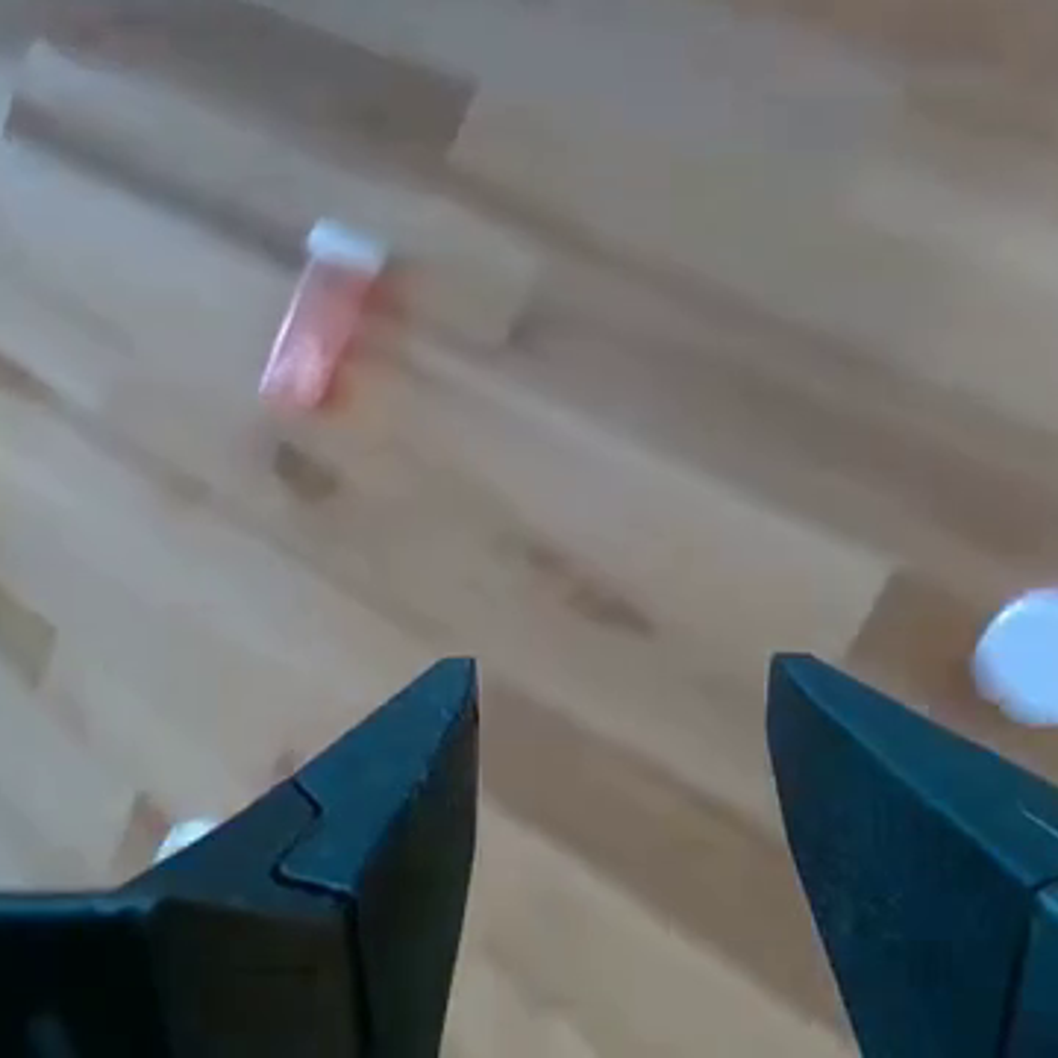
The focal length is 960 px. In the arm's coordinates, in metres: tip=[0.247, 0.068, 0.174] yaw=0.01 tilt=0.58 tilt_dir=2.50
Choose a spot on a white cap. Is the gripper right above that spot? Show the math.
White cap: at (1053, 645)
Where the gripper would land: (882, 588)
Gap right in the image ≈ 0.043 m
Gap up in the image ≈ -0.006 m
Image right, in the arm's axes = (cos(yaw), sin(yaw)) = (cos(0.01), sin(0.01)) = (1.000, 0.010)
Image up, in the arm's axes = (-sin(yaw), cos(yaw)) = (-0.010, 1.000)
Move = gap right × image right + gap up × image up = 0.043 × (1.000, 0.010) + (-0.006) × (-0.010, 1.000) = (0.043, -0.006) m
Target = tip + move = (0.247, 0.068) + (0.043, -0.006) = (0.290, 0.062) m
Distance to move = √(0.043² + (-0.006)²) = 0.043 m
Lined up (within 0.02 m)? 0.043 ≥ 0.02, so no
